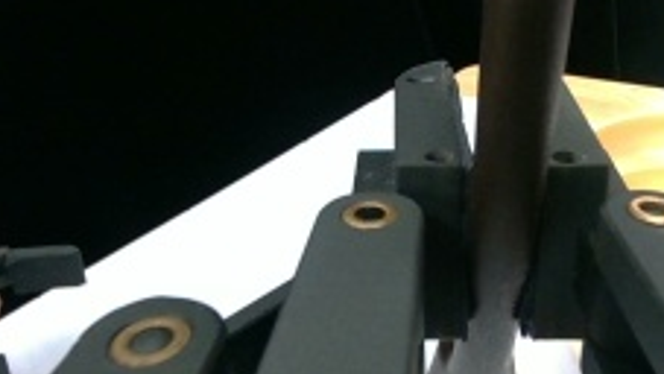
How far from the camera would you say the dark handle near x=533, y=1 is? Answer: 0.06 m
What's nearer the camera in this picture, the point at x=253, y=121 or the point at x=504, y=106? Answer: the point at x=504, y=106
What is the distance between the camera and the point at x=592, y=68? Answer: 1.37 m
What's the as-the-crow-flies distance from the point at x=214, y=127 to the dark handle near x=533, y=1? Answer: 1.25 m
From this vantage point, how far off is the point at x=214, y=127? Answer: 1.29 m
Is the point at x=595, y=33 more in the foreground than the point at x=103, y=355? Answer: no
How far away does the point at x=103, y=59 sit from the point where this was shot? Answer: 1.16 m
